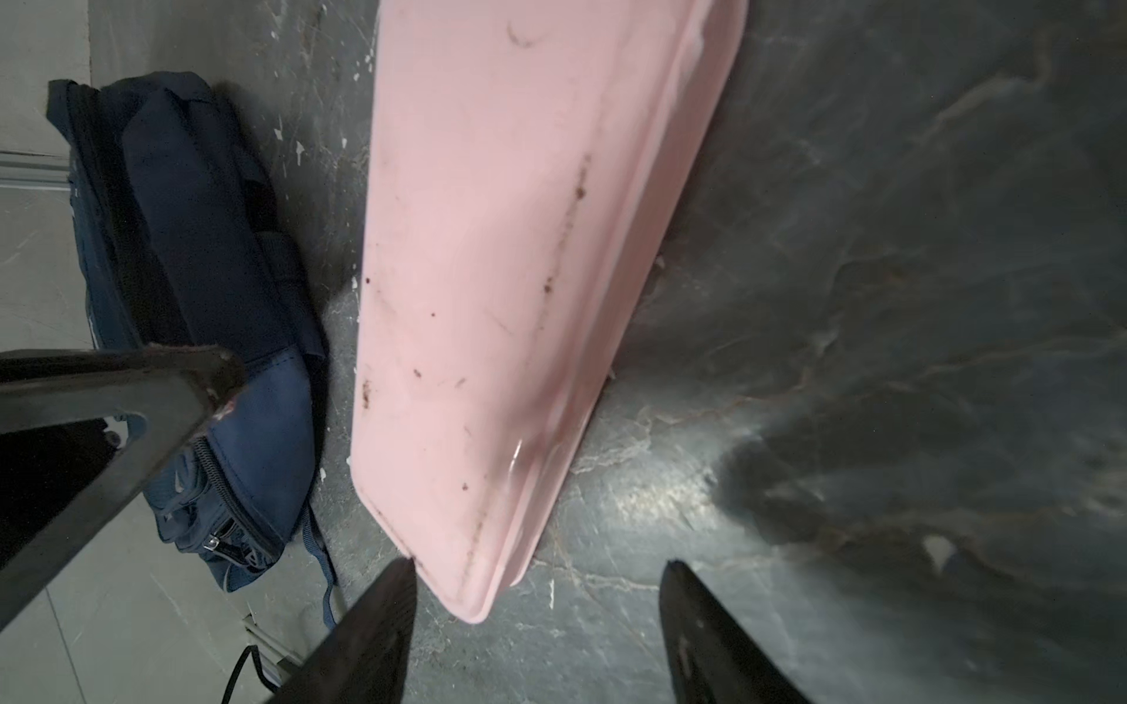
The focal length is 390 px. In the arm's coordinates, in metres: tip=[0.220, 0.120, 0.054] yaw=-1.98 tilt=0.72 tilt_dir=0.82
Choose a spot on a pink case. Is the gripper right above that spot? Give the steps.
Pink case: pixel (546, 106)
Where the gripper would land: (620, 492)
Offset right in the image ≈ -0.006 m
Offset up in the image ≈ 0.099 m
Image right, in the arm's axes = (cos(yaw), sin(yaw)) = (cos(-1.98), sin(-1.98)) = (-0.398, -0.917)
Image up, in the arm's axes = (-sin(yaw), cos(yaw)) = (0.917, -0.398)
Move = offset right · image right + offset up · image up = -0.006 · (-0.398, -0.917) + 0.099 · (0.917, -0.398) = (0.093, -0.034) m
New position = tip + move = (0.220, 0.120) + (0.093, -0.034) = (0.313, 0.086) m
Length of the move = √(0.093² + (-0.034)²) = 0.099 m
Lined up (within 0.02 m)? 0.099 ≥ 0.02, so no
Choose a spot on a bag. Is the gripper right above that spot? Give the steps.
Bag: pixel (193, 272)
Where the gripper would land: (620, 492)
Offset right in the image ≈ -0.196 m
Offset up in the image ≈ 0.061 m
Image right, in the arm's axes = (cos(yaw), sin(yaw)) = (cos(-1.98), sin(-1.98)) = (-0.398, -0.917)
Image up, in the arm's axes = (-sin(yaw), cos(yaw)) = (0.917, -0.398)
Move = offset right · image right + offset up · image up = -0.196 · (-0.398, -0.917) + 0.061 · (0.917, -0.398) = (0.134, 0.155) m
New position = tip + move = (0.220, 0.120) + (0.134, 0.155) = (0.354, 0.275) m
Length of the move = √(0.134² + 0.155²) = 0.205 m
Lined up (within 0.02 m)? 0.205 ≥ 0.02, so no
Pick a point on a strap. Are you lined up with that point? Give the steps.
Strap: pixel (311, 536)
Where the gripper would land: (620, 492)
Offset right in the image ≈ -0.260 m
Offset up in the image ≈ -0.137 m
Image right, in the arm's axes = (cos(yaw), sin(yaw)) = (cos(-1.98), sin(-1.98)) = (-0.398, -0.917)
Image up, in the arm's axes = (-sin(yaw), cos(yaw)) = (0.917, -0.398)
Move = offset right · image right + offset up · image up = -0.260 · (-0.398, -0.917) + (-0.137) · (0.917, -0.398) = (-0.022, 0.293) m
New position = tip + move = (0.220, 0.120) + (-0.022, 0.293) = (0.198, 0.413) m
Length of the move = √((-0.022)² + 0.293²) = 0.294 m
Lined up (within 0.02 m)? 0.294 ≥ 0.02, so no
